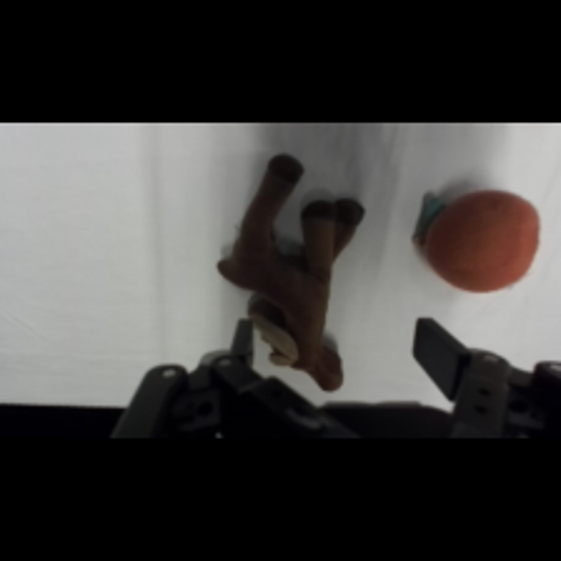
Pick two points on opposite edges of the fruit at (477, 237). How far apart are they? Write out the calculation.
True size ≈ 8.5 cm
Edges: (477, 191), (477, 291)
Apparent size = 291 - 191 = 100 px
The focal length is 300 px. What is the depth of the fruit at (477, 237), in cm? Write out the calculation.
Distance = focal length · true size / apparent size = 300 · 8.5 / 100 = 25.5 cm
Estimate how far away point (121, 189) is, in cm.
30.3
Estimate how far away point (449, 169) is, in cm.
29.6
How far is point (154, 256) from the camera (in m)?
0.326
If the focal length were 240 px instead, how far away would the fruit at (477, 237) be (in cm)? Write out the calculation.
Distance = focal length · true size / apparent size = 240 · 8.5 / 100 = 20.4 cm
